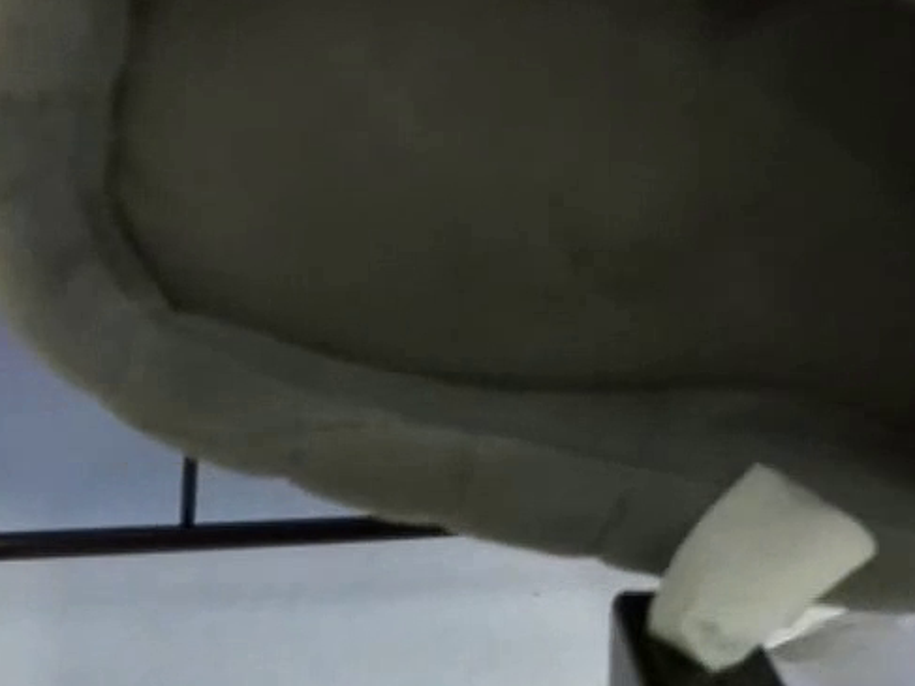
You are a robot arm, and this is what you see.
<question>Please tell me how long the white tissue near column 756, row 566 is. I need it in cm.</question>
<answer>2.4</answer>
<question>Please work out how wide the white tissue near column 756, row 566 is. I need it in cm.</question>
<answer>1.6</answer>
